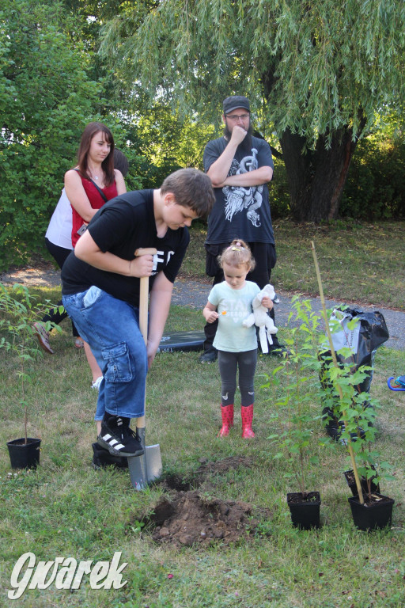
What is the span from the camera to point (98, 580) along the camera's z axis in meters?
2.46

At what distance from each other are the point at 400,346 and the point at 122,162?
365 centimetres

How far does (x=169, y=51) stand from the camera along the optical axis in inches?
443

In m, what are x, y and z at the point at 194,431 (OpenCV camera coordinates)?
(-0.06, 0.88, 4.05)

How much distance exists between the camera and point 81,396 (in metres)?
4.72

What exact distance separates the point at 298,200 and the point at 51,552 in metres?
14.3

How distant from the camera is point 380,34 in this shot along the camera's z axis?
9.49m

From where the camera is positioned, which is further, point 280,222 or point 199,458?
point 280,222

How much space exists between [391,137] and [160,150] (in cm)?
688

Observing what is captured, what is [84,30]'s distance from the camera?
14.6m

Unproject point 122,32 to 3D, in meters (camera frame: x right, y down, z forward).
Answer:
(-1.78, -6.02, 13.06)

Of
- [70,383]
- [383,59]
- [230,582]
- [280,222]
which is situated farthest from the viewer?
[280,222]

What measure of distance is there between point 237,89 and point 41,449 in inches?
402

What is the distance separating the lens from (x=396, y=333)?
23.5 ft

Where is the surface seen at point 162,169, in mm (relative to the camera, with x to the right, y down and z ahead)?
(-1085, -3662, 16000)

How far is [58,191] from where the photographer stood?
6371 mm

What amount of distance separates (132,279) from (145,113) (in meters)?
12.4

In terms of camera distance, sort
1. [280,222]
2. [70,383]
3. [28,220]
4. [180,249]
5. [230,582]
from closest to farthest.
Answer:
[230,582], [180,249], [70,383], [28,220], [280,222]

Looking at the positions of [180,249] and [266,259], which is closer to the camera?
[180,249]

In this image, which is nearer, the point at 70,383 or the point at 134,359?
the point at 134,359

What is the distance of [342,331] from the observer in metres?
3.80

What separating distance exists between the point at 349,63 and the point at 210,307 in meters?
7.71

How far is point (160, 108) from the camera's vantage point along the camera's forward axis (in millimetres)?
15102
